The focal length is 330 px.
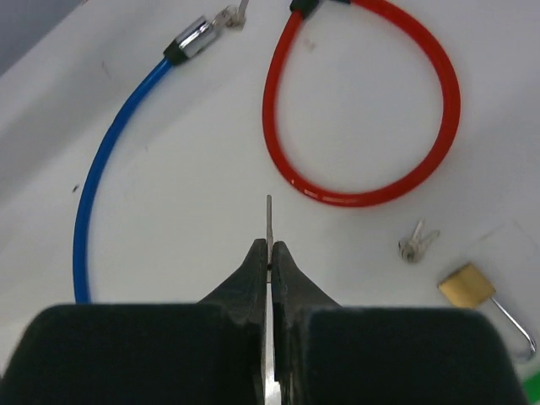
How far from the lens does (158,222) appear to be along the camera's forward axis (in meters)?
0.345

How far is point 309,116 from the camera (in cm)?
31.1

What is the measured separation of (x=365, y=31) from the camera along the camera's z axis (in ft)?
1.008

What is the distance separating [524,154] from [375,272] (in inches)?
5.67

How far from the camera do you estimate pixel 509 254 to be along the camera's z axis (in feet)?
0.794

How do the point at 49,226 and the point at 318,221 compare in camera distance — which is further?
the point at 49,226

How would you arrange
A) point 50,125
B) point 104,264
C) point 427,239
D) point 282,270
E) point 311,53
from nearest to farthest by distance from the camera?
point 282,270
point 427,239
point 311,53
point 104,264
point 50,125

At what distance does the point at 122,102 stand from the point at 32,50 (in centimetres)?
20.4

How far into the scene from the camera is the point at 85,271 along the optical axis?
1.190 ft

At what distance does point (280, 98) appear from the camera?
324 mm

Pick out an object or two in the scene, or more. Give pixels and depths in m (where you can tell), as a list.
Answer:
- small brass padlock (466,283): 0.238 m
- thin metal key (268,215)

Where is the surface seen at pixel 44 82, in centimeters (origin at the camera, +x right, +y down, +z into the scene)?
(-31.0, -16.8, 44.3)

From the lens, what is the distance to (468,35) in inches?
10.91

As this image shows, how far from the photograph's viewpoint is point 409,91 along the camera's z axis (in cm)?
28.5

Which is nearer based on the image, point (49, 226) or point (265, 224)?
point (265, 224)

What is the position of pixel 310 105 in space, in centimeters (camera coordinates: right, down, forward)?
(3.6, -9.5, 31.2)

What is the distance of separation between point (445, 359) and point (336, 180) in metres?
0.267

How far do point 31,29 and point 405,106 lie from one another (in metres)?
0.563
